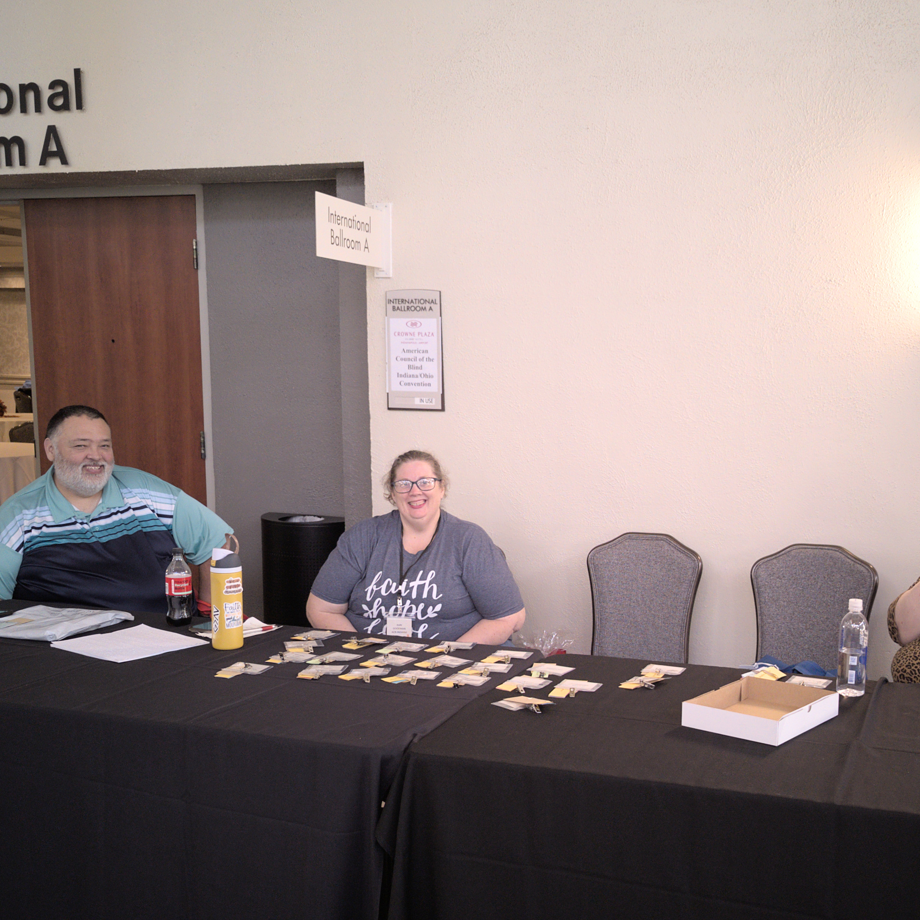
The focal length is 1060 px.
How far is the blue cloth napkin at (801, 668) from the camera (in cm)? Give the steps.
Edges: (756, 662), (834, 672)
Real span ≈ 22.0 cm
Span in the image = sqrt((834 - 756)^2 + (672 - 662)^2) = 79 px
Depth = focal length * real span / span in the image = 1060 * 22.0 / 79 = 295.2 cm
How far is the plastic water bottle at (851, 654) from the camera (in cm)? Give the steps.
Edges: (855, 599), (850, 697)
Real span ≈ 24.5 cm
Span in the image = sqrt((855 - 850)^2 + (697 - 599)^2) = 98 px
Depth = focal length * real span / span in the image = 1060 * 24.5 / 98 = 265.0 cm
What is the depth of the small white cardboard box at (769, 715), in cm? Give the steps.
Edges: (681, 723), (838, 696)
Real span ≈ 32.8 cm
Span in the image = sqrt((838 - 681)^2 + (723 - 696)^2) = 159 px
Depth = focal length * real span / span in the image = 1060 * 32.8 / 159 = 218.7 cm
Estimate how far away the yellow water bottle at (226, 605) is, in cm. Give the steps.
Edges: (224, 548), (227, 649)
Real span ≈ 27.5 cm
Span in the image = sqrt((227 - 224)^2 + (649 - 548)^2) = 101 px
Depth = focal length * real span / span in the image = 1060 * 27.5 / 101 = 288.6 cm
